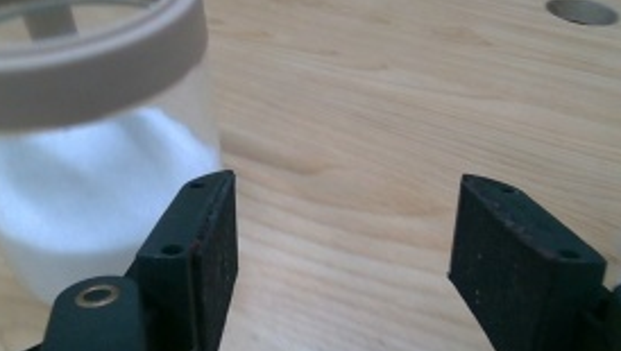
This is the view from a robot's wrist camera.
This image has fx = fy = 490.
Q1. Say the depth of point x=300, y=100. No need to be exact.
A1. approximately 26 centimeters

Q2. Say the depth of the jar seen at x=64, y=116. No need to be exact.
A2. approximately 11 centimeters

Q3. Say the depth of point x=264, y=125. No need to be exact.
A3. approximately 24 centimeters

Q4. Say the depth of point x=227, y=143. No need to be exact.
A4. approximately 23 centimeters

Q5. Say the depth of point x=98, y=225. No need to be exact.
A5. approximately 13 centimeters

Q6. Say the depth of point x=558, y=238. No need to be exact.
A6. approximately 8 centimeters

